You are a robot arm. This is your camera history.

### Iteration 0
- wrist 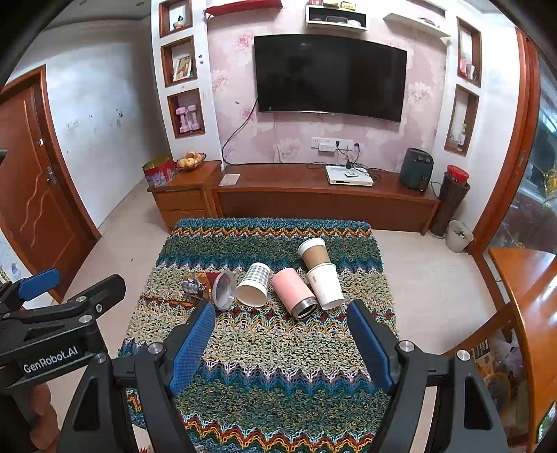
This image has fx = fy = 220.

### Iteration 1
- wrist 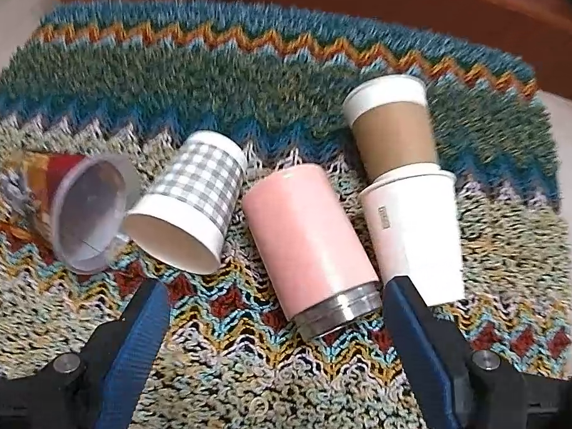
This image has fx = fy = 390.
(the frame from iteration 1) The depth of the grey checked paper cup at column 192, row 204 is 9.2 inches.

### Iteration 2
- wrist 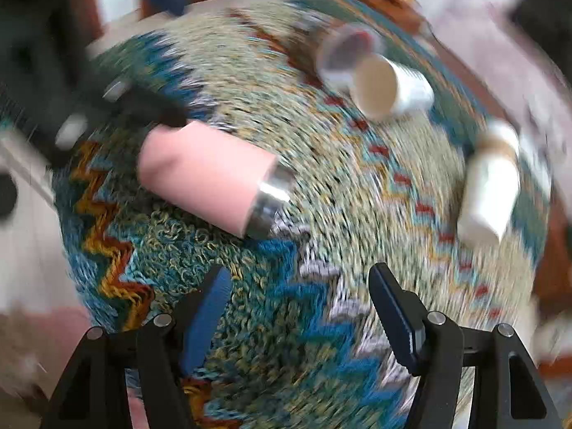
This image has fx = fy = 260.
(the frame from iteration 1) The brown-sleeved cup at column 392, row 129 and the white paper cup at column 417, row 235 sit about 3.2 inches from each other.
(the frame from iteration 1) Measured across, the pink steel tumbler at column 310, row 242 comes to 2.4 inches.
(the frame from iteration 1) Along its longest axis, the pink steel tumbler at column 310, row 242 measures 4.1 inches.
